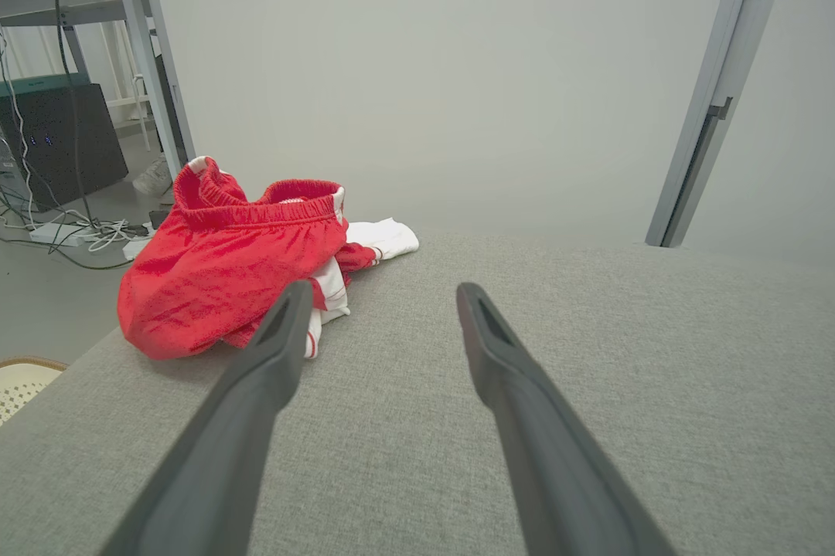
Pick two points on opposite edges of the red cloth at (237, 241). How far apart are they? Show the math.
True span ≈ 18.8 cm
Opposite edges: (118, 317), (330, 182)
Apparent span = sqrt((330 - 118)^2 + (317 - 182)^2) = 251 px
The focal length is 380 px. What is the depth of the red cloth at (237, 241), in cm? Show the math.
Depth = focal length * true span / apparent span = 380 * 18.8 / 251 = 28.5 cm
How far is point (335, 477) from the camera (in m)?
0.207
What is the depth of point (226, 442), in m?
0.064
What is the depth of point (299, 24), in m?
0.690
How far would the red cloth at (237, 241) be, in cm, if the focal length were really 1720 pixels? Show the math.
Depth = focal length * true span / apparent span = 1720 * 18.8 / 251 = 128.8 cm
